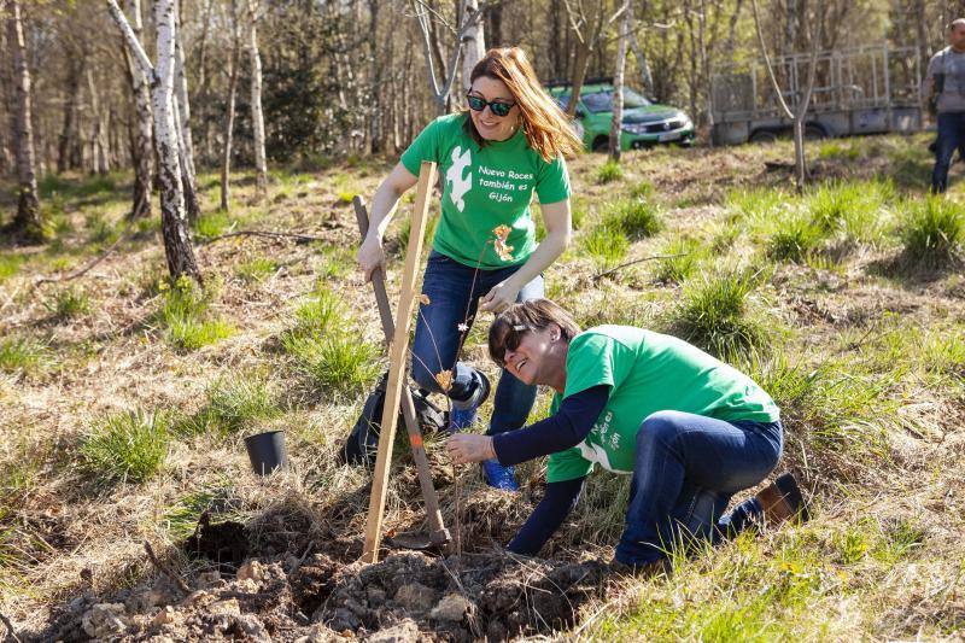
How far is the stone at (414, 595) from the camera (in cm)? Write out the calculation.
Endpoints: (393, 597), (436, 597)
Actual size ~ 14.0 cm
Size in pixels = 436 - 393 = 43 px
Focal length ~ 840 px
Distance from the camera = focal length * actual size / size in pixels = 840 * 14.0 / 43 = 273.5 cm
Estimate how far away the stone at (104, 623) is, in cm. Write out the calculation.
Endpoints: (80, 620), (128, 620)
Actual size ~ 15.6 cm
Size in pixels = 128 - 80 = 48 px
Distance from the camera = focal length * actual size / size in pixels = 840 * 15.6 / 48 = 273.0 cm
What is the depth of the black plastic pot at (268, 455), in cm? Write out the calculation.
Endpoints: (260, 432), (271, 473)
Actual size ~ 19.4 cm
Size in pixels = sqrt((271 - 260)**2 + (473 - 432)**2) = 42 px
Distance from the camera = focal length * actual size / size in pixels = 840 * 19.4 / 42 = 388.0 cm
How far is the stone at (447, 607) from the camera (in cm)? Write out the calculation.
Endpoints: (429, 612), (470, 611)
Actual size ~ 12.6 cm
Size in pixels = sqrt((470 - 429)**2 + (612 - 611)**2) = 41 px
Distance from the camera = focal length * actual size / size in pixels = 840 * 12.6 / 41 = 258.1 cm
